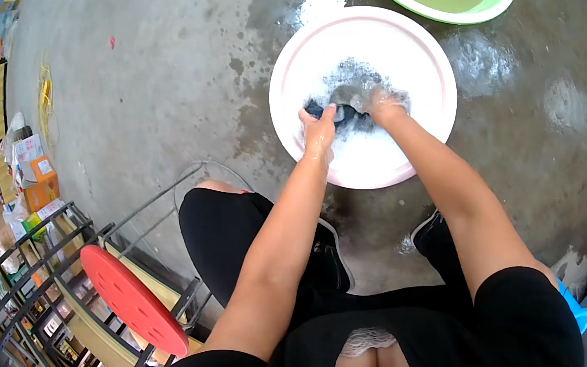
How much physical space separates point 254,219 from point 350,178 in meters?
0.207

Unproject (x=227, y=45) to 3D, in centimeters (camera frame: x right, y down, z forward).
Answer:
(-18.6, -35.4, 58.1)

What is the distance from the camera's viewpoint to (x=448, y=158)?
1.051 feet

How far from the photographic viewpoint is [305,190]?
15.14 inches

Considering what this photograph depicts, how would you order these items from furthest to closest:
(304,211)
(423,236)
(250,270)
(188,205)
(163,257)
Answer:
1. (163,257)
2. (423,236)
3. (188,205)
4. (304,211)
5. (250,270)

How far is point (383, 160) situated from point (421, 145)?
0.117 metres

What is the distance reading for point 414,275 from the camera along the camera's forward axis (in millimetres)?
692

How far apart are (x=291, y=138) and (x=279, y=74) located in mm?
127

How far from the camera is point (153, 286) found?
84.4cm

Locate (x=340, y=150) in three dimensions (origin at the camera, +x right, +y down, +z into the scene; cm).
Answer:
(9.5, -6.8, 50.8)

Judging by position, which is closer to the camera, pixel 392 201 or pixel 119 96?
pixel 392 201

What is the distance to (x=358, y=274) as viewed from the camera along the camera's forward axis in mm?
749

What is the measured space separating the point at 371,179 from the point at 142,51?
0.826 metres

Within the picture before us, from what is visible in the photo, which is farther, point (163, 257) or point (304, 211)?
point (163, 257)

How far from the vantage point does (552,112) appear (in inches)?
15.03

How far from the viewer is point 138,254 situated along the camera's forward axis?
1070 mm

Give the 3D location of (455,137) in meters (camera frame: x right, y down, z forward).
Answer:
(0.381, -0.110, 0.508)

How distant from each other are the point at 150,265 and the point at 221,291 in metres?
0.895

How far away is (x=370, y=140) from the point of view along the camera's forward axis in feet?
1.608

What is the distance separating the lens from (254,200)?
440mm

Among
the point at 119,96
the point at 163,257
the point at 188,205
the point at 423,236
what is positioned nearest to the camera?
the point at 188,205

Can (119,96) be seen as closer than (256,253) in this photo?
No

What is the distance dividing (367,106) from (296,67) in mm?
160
